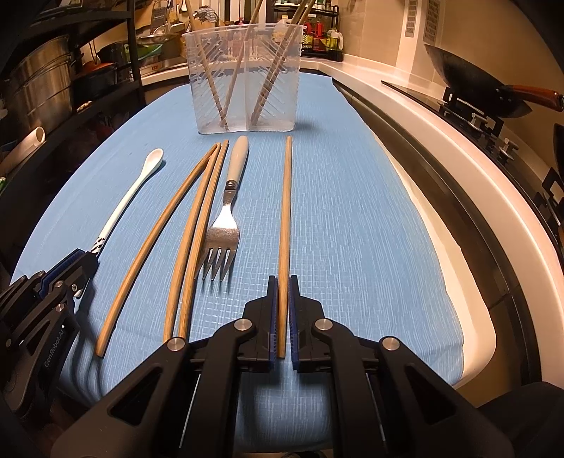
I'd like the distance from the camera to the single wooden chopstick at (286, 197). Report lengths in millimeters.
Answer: 185 mm
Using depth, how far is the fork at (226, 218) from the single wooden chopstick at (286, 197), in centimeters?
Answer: 6 cm
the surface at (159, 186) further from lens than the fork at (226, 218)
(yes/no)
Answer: yes
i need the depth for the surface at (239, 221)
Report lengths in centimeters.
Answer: 17 cm
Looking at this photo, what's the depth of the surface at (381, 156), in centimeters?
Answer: 25 cm
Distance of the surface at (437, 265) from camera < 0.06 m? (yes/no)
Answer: no
